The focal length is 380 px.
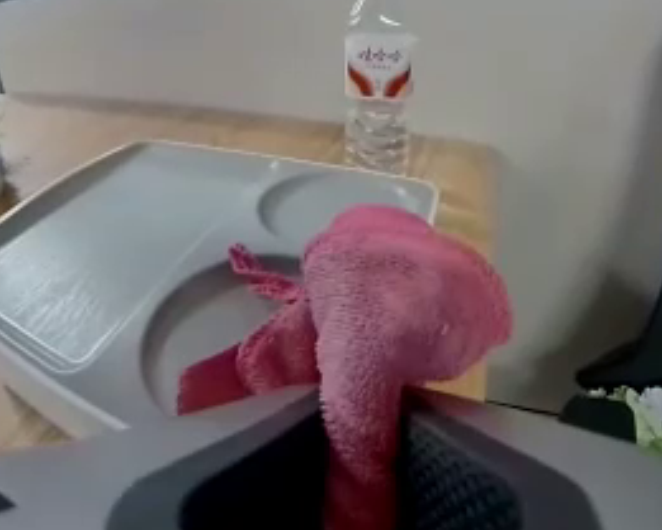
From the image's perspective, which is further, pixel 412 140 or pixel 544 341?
pixel 544 341

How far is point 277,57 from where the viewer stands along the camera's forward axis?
0.51 m

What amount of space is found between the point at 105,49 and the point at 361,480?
813 millimetres

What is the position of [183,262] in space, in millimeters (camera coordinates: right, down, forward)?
(-76, 0, 195)

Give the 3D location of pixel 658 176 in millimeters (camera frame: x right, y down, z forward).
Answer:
(445, -107, 407)

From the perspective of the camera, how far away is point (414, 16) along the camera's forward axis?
15.80 inches

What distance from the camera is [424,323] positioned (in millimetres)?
98

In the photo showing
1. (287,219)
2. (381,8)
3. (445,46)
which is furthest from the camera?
(445,46)

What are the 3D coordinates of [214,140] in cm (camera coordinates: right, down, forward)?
(-16.5, -16.8, 50.7)

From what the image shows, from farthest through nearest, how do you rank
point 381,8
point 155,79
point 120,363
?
point 155,79 > point 381,8 > point 120,363

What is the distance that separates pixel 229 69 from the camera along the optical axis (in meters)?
0.55

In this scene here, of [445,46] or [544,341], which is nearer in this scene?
[445,46]

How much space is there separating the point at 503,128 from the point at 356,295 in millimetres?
455

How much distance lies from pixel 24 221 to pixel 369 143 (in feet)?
0.92

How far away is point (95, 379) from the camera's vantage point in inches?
5.80

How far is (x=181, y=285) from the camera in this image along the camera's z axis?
0.18 meters

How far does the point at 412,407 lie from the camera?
95mm

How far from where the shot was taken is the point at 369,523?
9.3 cm

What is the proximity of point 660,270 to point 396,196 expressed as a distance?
554 millimetres

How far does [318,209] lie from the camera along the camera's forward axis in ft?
0.74

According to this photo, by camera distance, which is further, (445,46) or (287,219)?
(445,46)

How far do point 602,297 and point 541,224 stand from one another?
0.19m

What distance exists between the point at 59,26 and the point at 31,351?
0.81m
